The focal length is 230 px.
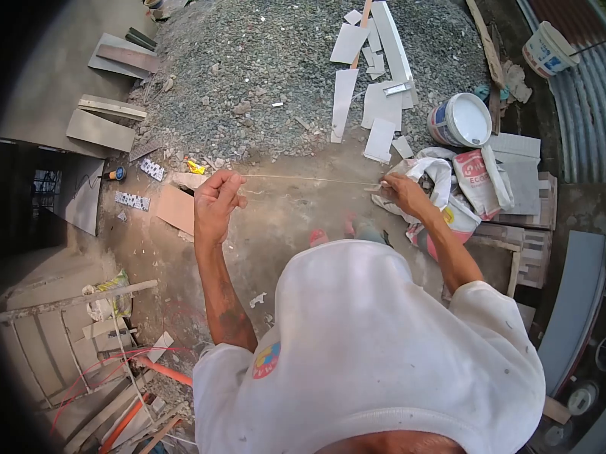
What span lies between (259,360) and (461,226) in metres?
1.213

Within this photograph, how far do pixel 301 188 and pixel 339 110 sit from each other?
0.549 m

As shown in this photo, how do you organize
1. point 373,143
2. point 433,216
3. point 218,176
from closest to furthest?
1. point 218,176
2. point 433,216
3. point 373,143

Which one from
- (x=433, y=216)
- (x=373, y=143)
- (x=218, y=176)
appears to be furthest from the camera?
(x=373, y=143)

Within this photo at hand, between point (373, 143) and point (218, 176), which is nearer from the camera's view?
point (218, 176)

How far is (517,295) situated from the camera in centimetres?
87.2

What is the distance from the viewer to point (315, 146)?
1.385 metres

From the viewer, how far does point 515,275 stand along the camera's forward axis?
2.917 feet

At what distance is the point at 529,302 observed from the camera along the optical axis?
824mm

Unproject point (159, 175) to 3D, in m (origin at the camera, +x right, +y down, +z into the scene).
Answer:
(-1.010, -0.354, 1.375)

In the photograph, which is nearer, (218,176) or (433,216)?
(218,176)

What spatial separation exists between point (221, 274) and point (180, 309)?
1.475m

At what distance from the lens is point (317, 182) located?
4.582 feet

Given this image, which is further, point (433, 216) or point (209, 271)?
point (433, 216)

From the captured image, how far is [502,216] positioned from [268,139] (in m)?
1.544

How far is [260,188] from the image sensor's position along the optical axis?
4.699 ft

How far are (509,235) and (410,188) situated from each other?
1.113 m

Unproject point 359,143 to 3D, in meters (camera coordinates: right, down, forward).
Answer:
(0.347, -0.535, 1.382)

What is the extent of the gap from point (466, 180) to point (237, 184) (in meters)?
1.293

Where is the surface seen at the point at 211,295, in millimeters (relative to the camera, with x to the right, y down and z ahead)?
(-152, 109, 350)

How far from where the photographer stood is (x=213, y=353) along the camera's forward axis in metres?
0.326

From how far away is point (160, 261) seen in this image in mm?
1456

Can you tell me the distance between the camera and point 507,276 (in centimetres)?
93.1
